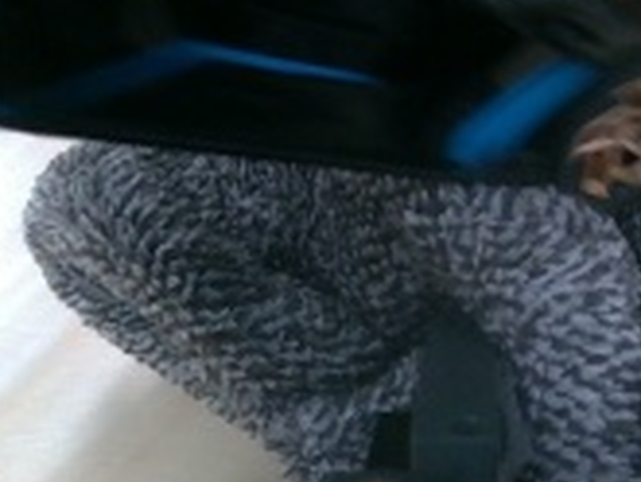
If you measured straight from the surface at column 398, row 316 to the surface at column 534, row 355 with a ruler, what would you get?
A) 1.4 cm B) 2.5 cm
B
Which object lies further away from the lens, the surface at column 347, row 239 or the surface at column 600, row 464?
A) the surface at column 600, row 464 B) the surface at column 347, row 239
B
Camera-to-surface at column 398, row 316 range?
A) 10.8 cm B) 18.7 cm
A
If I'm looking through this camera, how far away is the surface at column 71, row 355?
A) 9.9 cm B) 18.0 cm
B
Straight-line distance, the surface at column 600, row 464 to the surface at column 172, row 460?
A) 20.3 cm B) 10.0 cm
B
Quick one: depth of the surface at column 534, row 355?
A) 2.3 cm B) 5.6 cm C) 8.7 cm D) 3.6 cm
C
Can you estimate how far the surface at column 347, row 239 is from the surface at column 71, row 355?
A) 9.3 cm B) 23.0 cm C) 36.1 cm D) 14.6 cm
A
